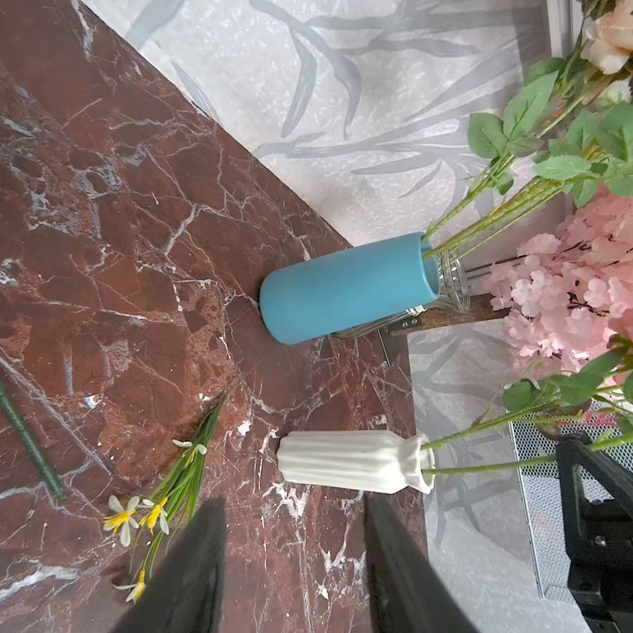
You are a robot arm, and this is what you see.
[INFO] the white ribbed vase forward separation from the fingertips along the gripper's axis: 8.1 inches
[INFO] left or right from the gripper to the white ribbed vase: right
